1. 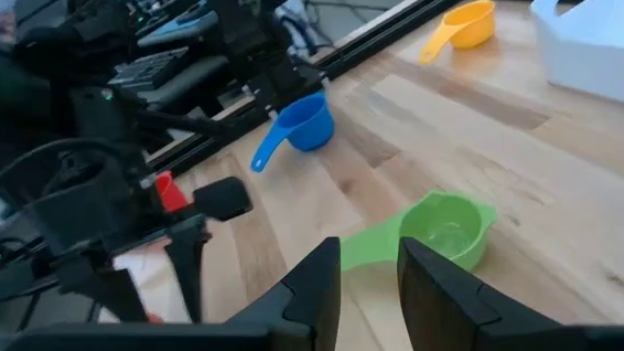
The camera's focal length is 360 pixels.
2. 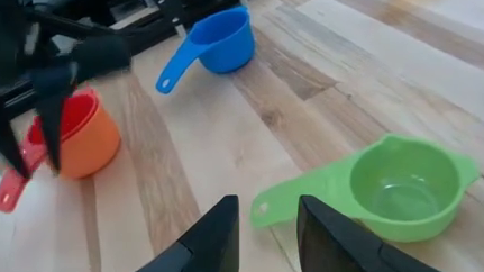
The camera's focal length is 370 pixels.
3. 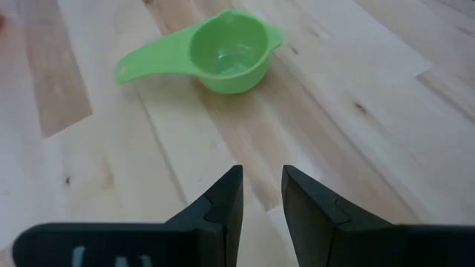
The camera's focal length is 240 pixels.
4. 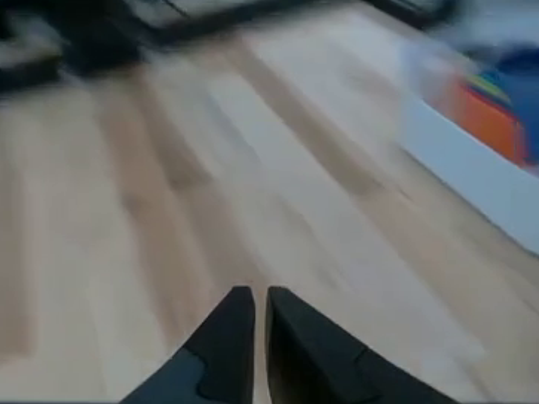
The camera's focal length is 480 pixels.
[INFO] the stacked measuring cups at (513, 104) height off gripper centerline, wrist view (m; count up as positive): 0.020
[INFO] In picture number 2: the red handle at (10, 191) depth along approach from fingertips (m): 0.200
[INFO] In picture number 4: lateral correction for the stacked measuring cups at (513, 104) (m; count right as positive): 0.193
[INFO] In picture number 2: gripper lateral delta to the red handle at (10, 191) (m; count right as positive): -0.218
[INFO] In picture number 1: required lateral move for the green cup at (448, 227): right
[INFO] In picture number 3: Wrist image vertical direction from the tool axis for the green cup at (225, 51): up
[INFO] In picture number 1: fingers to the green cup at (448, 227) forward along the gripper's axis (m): 0.166
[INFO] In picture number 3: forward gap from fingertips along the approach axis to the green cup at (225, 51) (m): 0.126
